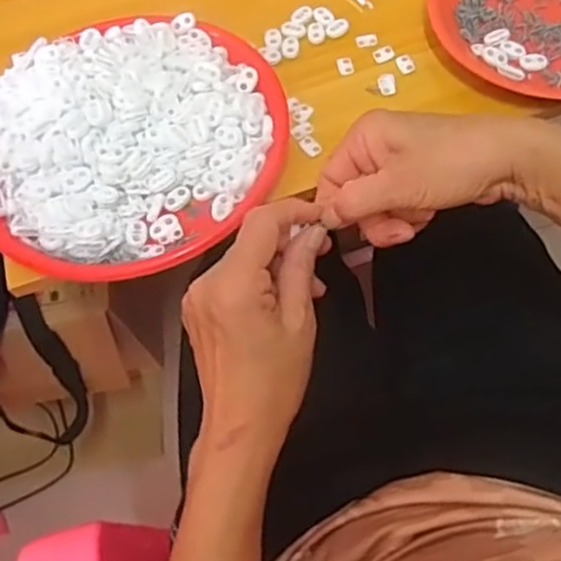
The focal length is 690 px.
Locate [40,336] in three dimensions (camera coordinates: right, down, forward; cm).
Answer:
(-26.5, 5.7, 79.5)

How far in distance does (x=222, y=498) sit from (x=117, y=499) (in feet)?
2.09

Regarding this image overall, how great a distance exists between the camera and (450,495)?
1.252 ft

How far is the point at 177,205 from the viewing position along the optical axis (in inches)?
20.04

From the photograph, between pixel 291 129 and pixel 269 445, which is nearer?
pixel 269 445

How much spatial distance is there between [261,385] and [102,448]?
0.65 meters

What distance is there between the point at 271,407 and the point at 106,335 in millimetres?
476

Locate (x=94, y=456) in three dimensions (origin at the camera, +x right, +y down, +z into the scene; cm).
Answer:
(-23.9, 22.1, 94.5)

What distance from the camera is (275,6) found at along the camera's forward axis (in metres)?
0.60

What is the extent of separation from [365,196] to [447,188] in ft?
0.15

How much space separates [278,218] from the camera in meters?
0.37

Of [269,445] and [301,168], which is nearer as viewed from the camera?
[269,445]

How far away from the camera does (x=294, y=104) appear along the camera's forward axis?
1.780 feet

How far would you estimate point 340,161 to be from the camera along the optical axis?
400 mm

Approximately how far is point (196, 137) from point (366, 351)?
0.870ft

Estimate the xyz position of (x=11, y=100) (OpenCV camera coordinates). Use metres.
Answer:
(-0.199, -0.136, 0.508)

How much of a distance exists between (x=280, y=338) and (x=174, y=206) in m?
0.18

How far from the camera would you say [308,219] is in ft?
1.28

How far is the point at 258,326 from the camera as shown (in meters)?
0.36

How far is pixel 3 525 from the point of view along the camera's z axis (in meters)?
0.92

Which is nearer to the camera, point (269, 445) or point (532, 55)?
point (269, 445)
